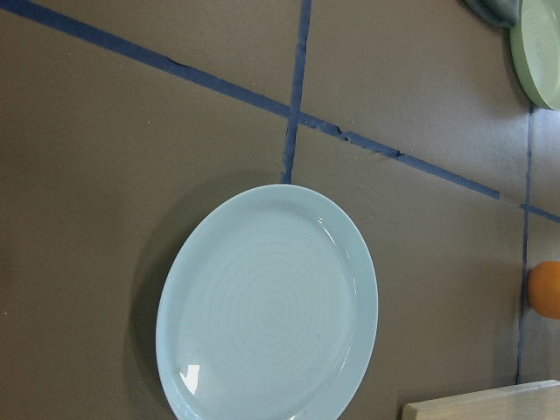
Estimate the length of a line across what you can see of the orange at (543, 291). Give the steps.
Physical size ≈ 6.9 cm
Opposite edges: (543, 262), (543, 315)
Size in pixels = 315 - 262 = 53 px
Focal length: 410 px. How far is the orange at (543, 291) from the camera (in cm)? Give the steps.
Depth = focal length * physical size / size in pixels = 410 * 6.9 / 53 = 53.4 cm
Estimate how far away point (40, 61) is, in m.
0.221
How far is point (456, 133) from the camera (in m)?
0.454
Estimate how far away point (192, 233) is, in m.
0.251
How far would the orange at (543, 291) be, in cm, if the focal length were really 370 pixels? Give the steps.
Depth = focal length * physical size / size in pixels = 370 * 6.9 / 53 = 48.2 cm
